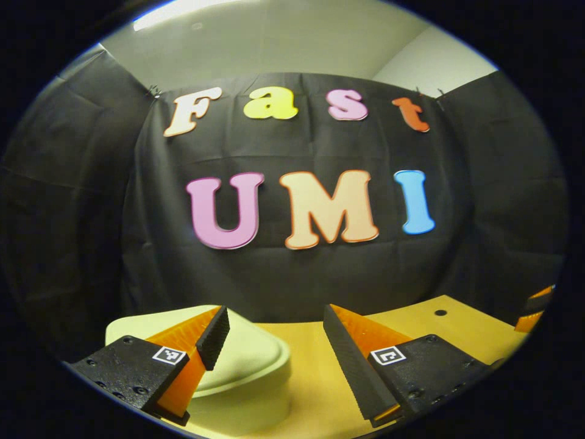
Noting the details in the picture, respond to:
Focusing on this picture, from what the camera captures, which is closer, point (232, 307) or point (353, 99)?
point (232, 307)

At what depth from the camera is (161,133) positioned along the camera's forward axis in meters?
0.651

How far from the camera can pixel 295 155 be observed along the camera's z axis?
2.182ft

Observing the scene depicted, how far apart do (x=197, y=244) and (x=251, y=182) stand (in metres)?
0.314

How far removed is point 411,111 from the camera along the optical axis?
688 mm

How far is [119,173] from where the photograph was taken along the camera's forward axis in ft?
1.744

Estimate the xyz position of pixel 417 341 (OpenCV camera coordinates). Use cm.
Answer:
(6.7, 7.2, 6.5)

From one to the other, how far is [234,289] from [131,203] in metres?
0.593

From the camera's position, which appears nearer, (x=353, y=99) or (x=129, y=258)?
(x=129, y=258)

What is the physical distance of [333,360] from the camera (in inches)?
14.87

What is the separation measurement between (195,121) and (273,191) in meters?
0.531

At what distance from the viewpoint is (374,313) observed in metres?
0.613

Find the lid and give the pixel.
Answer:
(243, 353)

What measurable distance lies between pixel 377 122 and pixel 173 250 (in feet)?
3.371

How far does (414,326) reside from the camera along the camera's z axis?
1.484ft

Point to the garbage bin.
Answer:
[249,390]

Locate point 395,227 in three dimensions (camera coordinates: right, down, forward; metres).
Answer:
(0.383, 0.033, 0.640)

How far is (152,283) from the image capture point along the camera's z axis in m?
0.602
